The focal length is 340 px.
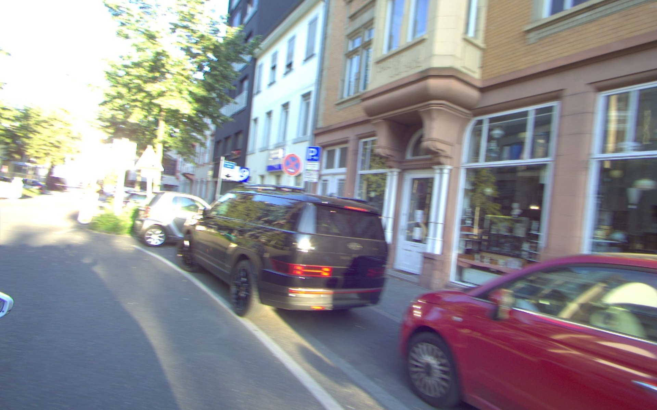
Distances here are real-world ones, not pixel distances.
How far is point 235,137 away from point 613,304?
75.8 feet

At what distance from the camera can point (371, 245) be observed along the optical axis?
14.4ft

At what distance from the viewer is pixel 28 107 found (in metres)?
29.9

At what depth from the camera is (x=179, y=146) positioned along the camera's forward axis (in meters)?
13.9

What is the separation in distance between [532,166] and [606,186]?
2.07 meters

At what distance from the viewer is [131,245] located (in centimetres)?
925

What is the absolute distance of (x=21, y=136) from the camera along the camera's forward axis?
102ft

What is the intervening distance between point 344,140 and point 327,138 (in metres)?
1.03

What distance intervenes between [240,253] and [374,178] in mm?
8107

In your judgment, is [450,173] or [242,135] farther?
[242,135]

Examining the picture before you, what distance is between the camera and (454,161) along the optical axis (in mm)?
7708

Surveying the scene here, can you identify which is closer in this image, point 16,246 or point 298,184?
point 16,246

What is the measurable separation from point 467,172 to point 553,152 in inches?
76.4

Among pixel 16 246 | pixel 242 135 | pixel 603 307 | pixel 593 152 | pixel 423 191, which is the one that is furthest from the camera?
pixel 242 135

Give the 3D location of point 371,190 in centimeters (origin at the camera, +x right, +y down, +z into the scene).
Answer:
(139, -79, 1148)

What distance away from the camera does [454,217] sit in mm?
7801

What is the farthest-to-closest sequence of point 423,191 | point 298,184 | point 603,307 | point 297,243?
point 298,184 > point 423,191 > point 297,243 > point 603,307

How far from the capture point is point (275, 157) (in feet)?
53.9

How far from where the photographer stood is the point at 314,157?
9575 mm

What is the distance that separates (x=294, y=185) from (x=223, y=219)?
9915mm

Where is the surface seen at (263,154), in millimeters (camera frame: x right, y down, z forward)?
(-3630, -3109, 18416)

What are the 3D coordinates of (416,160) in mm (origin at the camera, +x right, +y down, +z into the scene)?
(2203, -1302, 8547)

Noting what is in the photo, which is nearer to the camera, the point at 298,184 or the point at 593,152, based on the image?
the point at 593,152
